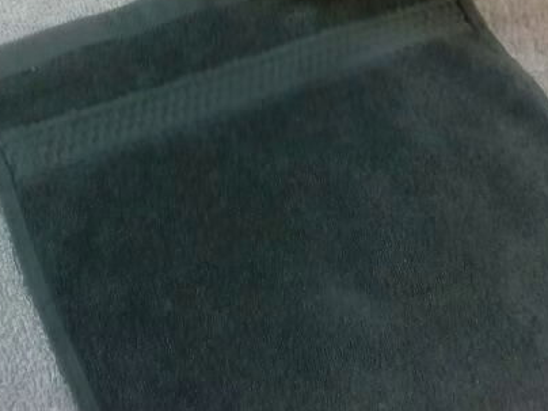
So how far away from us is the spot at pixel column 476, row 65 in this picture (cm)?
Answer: The spot at pixel column 476, row 65 sits about 43.7 cm away.
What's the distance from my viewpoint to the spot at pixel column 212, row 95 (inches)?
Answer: Close to 15.4 in.
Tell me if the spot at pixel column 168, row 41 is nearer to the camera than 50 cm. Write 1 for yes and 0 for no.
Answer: 1
